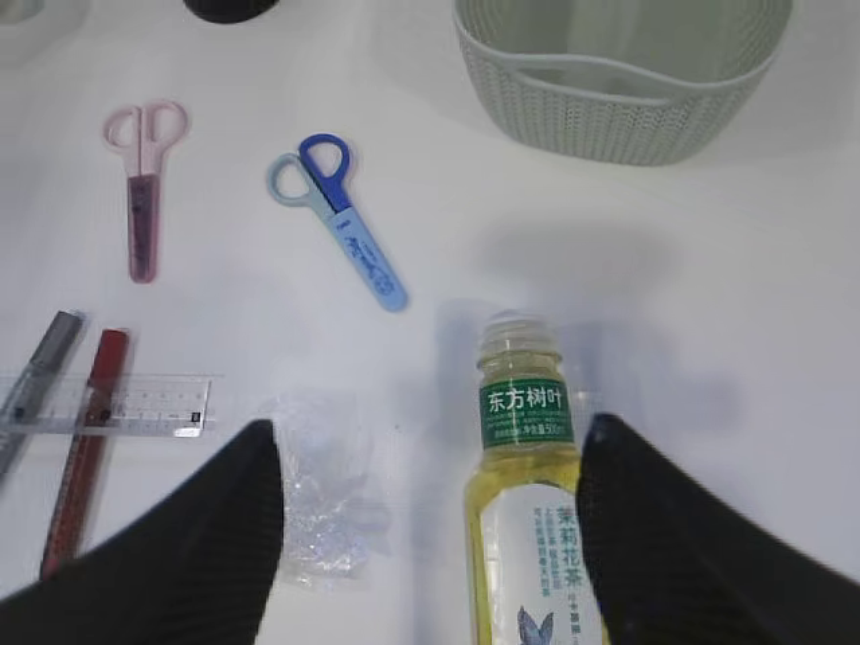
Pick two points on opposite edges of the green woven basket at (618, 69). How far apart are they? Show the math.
Real size ≈ 13.1 cm
Edge pixels: (472, 83), (758, 83)
Apparent size = 758 − 472 = 286 px
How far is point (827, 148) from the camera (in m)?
0.358
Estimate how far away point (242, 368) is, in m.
0.362
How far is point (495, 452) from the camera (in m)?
0.284
